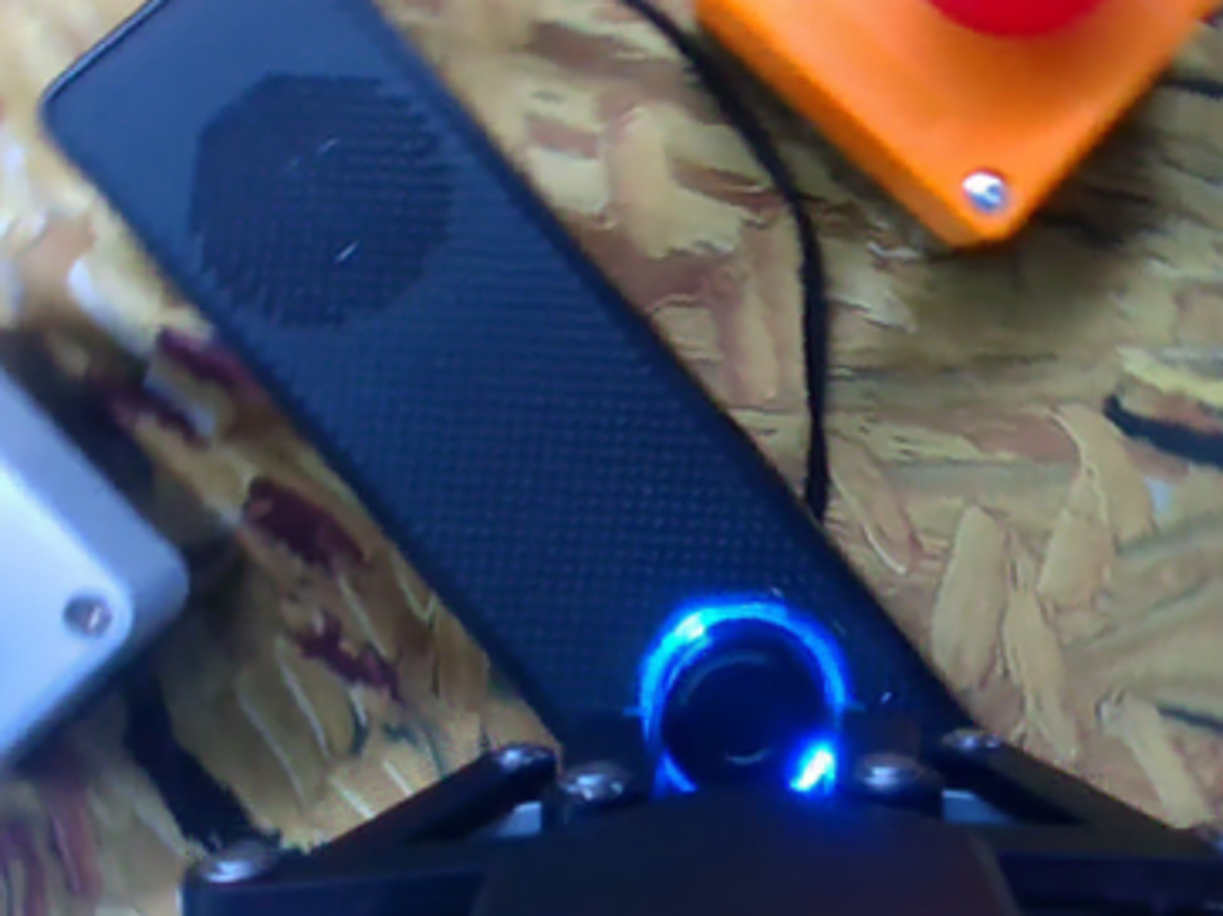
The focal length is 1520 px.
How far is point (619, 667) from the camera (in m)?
0.27
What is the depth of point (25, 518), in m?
0.25
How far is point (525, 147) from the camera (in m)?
0.32
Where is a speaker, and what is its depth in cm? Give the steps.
Position in the image: (579, 498)
Endpoints: (377, 511), (624, 301)
Span in the image = √((624 − 377)² + (511 − 301)²) = 324 px
True span ≈ 5.6 cm
Distance from the camera = focal length × true span / span in the image = 1520 × 5.6 / 324 = 26.3 cm
